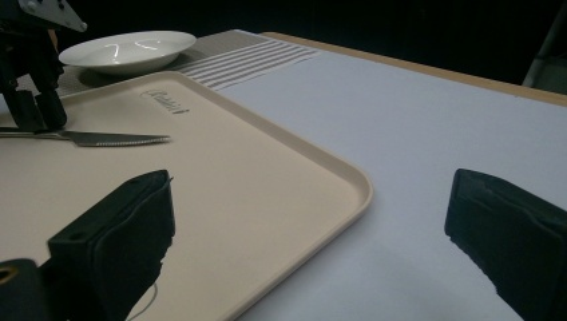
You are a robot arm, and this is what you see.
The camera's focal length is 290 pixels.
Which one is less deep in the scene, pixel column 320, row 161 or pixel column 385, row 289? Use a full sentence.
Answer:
Between pixel column 320, row 161 and pixel column 385, row 289, the one closer to the camera is pixel column 385, row 289.
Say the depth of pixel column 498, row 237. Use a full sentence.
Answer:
From the lens, pixel column 498, row 237 is about 7.1 centimetres away.
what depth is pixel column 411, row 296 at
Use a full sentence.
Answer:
The estimated depth of pixel column 411, row 296 from the camera is 16.2 centimetres.
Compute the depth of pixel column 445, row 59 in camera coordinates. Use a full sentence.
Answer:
From the lens, pixel column 445, row 59 is about 158.9 centimetres away.
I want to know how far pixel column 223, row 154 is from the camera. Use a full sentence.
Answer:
From the viewpoint of this photo, pixel column 223, row 154 is 27.5 centimetres away.
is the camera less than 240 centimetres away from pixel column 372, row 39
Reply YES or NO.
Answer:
YES
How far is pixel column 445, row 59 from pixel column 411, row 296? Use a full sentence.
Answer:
The distance of pixel column 445, row 59 from pixel column 411, row 296 is about 176.4 centimetres.
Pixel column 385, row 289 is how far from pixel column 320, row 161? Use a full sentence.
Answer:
The 3D distance between pixel column 320, row 161 and pixel column 385, row 289 comes to 11.7 centimetres.
